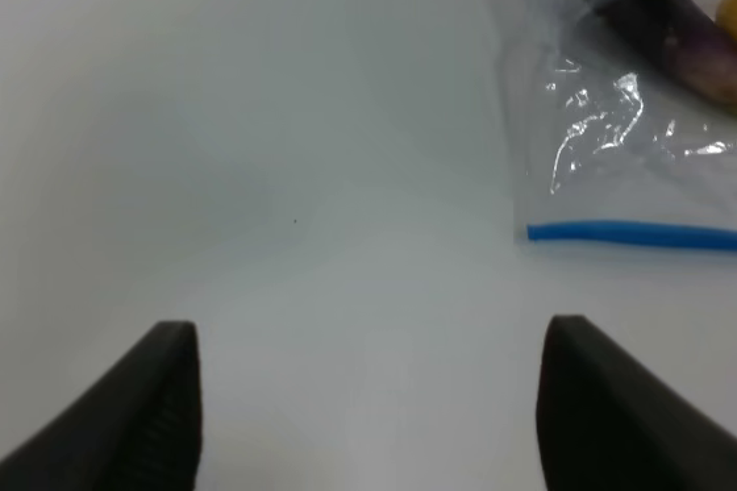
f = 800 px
Prompt: If this picture were projected onto a screen, which side would the purple eggplant seen at 679,40 be on for the audience in front: left or right?
Response: right

Prompt: Which half of the photo would a careless crop have to discard to lose the part of the bag seen at 624,158, right or left?
Response: right

Prompt: After turning the picture upside down, would the purple eggplant seen at 679,40 end up nearer the bottom edge than the blue strip seen at 658,234?
Response: yes

Prompt: Where, right or left, would the bag seen at 624,158 be in a left-right mirrored copy of the picture?
Response: left

